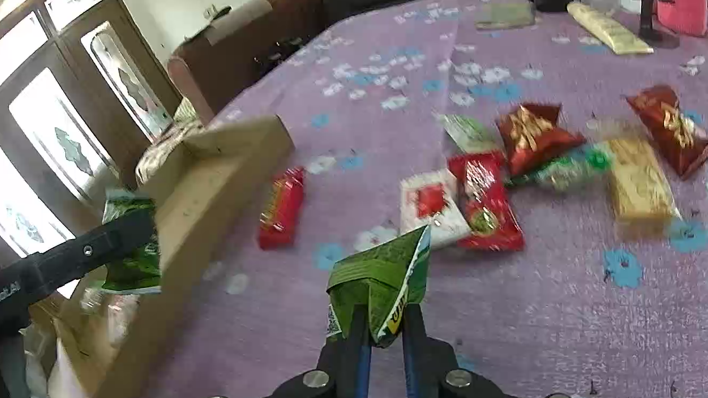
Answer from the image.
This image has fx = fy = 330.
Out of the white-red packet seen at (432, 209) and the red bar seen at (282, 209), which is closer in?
The white-red packet

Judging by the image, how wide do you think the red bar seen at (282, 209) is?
Roughly 28 mm

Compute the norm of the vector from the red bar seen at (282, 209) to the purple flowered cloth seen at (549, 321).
Roughly 184 mm

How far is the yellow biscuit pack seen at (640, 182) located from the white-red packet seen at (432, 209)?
Roughly 122 mm

